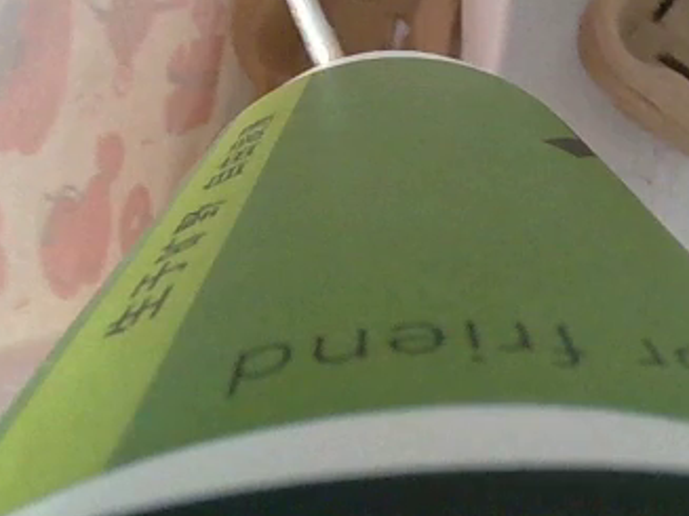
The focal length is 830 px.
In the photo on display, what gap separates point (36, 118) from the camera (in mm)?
274

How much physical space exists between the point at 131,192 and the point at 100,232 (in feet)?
0.089

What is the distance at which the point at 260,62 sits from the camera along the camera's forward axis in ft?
1.315

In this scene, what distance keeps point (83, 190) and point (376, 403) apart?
0.278 metres

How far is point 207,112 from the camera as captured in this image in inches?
16.01

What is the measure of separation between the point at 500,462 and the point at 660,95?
1.067 ft

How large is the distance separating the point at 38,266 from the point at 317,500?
0.262m

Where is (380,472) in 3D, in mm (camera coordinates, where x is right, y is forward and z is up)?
(2, 48, -12)

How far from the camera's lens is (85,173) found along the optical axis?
0.311 m

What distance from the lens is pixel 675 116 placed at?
13.30 inches

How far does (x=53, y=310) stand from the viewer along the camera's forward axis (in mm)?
300

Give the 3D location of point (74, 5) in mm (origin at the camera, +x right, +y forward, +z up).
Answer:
(-90, 281, 85)

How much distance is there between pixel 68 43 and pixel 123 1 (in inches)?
1.51

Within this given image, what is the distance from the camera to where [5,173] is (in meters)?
0.262

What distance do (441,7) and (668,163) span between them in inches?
5.73

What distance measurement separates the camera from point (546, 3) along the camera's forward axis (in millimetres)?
425

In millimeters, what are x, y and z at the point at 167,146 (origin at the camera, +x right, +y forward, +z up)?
(-77, 373, 50)

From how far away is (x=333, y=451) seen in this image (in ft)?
0.161
